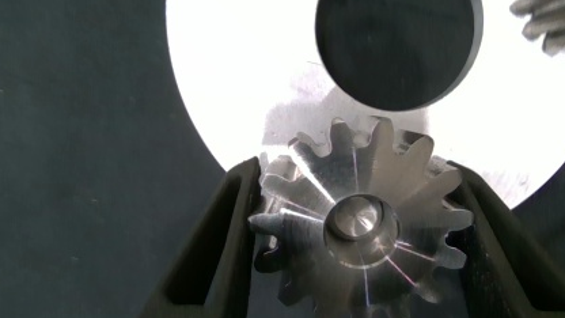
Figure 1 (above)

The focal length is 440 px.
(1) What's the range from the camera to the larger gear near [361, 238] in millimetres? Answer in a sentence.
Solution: The larger gear near [361, 238] sits about 101 millimetres away.
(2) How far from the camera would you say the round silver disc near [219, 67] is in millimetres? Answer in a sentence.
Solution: It's 137 millimetres away.
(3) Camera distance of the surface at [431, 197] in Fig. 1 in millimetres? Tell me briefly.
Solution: Roughly 95 millimetres from the viewpoint.
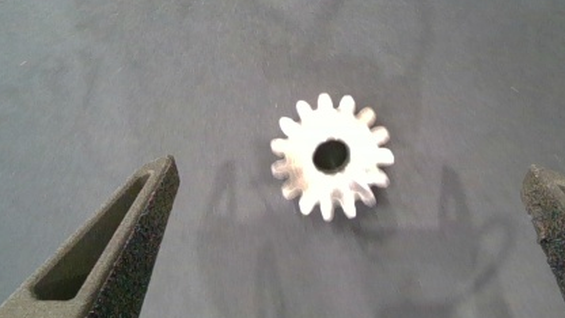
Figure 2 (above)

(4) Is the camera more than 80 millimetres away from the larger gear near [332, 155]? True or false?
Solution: true
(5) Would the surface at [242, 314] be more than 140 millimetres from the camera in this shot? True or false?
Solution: true
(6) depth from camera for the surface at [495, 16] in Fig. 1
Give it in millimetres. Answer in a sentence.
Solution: It's about 132 millimetres away.
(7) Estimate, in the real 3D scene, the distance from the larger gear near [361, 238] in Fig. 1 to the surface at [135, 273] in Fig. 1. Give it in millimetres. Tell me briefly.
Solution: Best guess: 89 millimetres.
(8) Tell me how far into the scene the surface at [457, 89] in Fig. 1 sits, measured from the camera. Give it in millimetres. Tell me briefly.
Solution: 135 millimetres, roughly.
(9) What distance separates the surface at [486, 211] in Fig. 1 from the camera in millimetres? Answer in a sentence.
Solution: The depth is 99 millimetres.
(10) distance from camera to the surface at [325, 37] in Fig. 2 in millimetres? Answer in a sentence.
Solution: The camera is 207 millimetres from the surface at [325, 37] in Fig. 2.
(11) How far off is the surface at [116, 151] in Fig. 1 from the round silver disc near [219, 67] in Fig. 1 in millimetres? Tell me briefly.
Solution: About 45 millimetres, straight-line.
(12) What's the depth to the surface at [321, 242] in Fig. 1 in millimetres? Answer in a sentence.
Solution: The camera is 96 millimetres from the surface at [321, 242] in Fig. 1.
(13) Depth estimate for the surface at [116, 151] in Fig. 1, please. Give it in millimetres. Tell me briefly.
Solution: About 148 millimetres.
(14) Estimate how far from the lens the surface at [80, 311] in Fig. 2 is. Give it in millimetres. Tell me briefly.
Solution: Roughly 76 millimetres from the viewpoint.
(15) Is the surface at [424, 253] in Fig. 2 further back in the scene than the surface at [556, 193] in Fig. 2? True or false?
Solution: true
